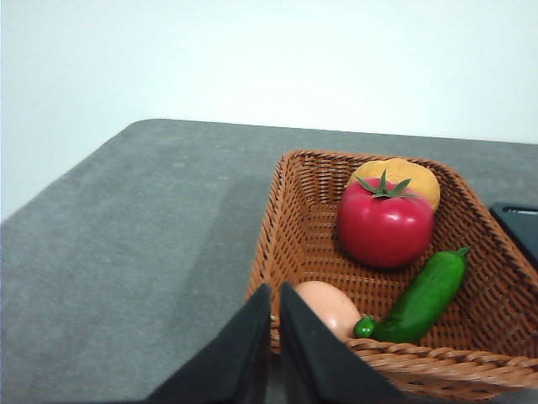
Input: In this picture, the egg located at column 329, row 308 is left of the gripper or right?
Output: Right
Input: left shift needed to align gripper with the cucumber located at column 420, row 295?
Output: No
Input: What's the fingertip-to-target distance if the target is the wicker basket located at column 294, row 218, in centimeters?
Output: 24.3 centimeters
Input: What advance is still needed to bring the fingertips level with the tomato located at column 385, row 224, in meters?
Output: 0.176 meters
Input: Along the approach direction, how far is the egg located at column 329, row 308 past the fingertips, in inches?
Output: 3.9 inches
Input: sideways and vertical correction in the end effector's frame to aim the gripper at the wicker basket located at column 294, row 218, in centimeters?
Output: Right 1.7 centimeters and down 7.1 centimeters
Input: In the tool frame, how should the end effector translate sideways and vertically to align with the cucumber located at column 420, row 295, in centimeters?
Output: Right 10.4 centimeters and down 8.9 centimeters
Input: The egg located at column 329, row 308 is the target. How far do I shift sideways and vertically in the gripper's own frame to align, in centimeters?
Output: Right 3.3 centimeters and down 7.8 centimeters
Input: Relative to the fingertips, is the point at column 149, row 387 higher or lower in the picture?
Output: Lower
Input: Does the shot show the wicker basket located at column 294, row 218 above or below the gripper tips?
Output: Above
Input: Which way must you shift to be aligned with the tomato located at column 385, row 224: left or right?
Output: Right
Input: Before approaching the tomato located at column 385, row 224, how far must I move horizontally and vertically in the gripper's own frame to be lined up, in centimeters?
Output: Right 8.7 centimeters and down 5.3 centimeters
